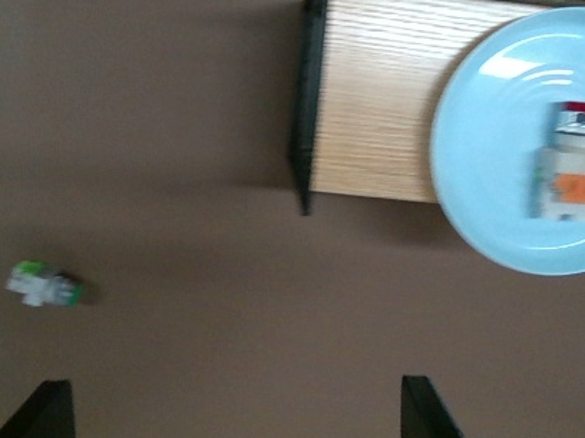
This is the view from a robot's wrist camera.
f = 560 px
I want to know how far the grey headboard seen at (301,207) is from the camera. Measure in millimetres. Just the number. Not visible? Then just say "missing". missing
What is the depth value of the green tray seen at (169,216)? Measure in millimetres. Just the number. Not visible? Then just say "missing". missing
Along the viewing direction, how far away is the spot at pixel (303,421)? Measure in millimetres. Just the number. 630
